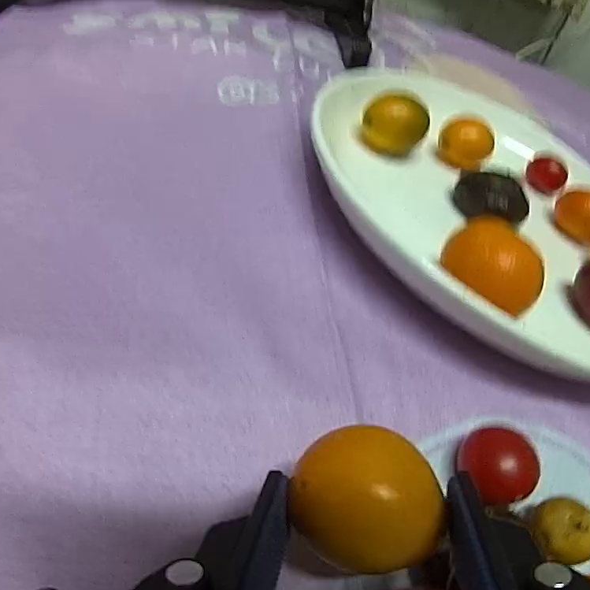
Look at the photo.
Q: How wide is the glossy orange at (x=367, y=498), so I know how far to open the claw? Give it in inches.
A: about 1.4 inches
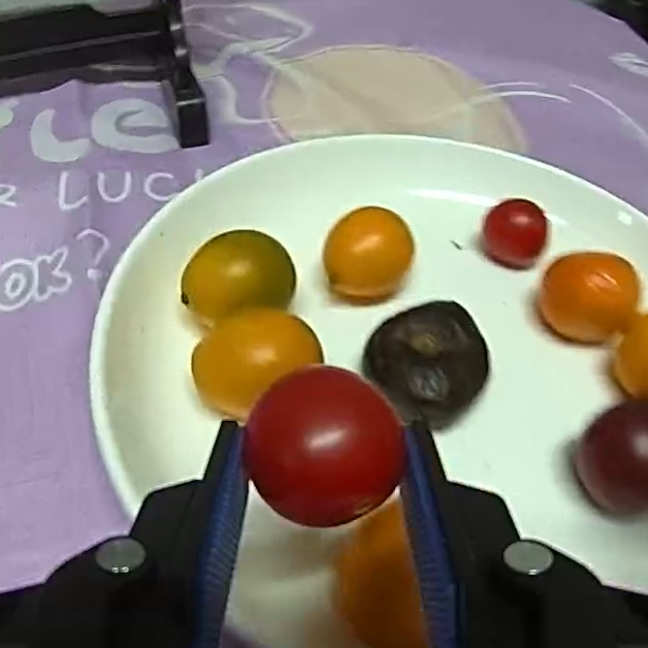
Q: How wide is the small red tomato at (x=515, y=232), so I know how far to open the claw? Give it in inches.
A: about 1.2 inches
